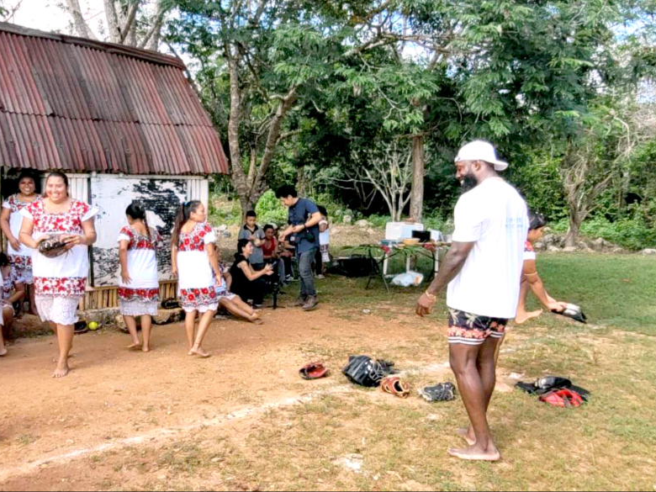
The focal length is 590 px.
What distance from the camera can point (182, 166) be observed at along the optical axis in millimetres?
7518

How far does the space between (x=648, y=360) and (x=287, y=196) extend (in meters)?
4.82

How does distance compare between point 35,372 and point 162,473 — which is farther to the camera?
point 35,372

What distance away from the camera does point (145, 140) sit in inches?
291

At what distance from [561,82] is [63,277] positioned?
22.1ft

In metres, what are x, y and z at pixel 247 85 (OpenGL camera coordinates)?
(-1.49, 2.94, -10.71)

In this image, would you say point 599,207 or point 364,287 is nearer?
point 364,287

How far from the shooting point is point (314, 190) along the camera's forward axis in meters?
24.4

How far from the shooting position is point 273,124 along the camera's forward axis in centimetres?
1012

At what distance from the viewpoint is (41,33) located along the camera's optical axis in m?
7.23

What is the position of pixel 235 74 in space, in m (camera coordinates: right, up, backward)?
(-1.56, 2.85, -9.69)

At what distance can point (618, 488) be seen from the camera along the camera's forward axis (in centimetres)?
361

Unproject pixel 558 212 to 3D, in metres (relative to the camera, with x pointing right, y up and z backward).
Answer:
(8.31, 1.24, -23.06)

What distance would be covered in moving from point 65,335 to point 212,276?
1533mm

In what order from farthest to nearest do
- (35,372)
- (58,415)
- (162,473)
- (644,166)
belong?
(644,166), (35,372), (58,415), (162,473)

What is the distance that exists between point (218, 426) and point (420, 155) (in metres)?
8.55

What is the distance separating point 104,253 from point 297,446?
4.38 metres

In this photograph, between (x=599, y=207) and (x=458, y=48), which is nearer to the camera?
(x=458, y=48)

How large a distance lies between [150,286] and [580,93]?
6.33 m

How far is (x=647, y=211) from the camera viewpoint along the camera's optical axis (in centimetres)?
2202

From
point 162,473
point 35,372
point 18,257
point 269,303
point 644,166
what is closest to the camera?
point 162,473

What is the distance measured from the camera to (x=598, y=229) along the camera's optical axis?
22.4 meters

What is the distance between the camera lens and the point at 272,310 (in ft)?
28.2
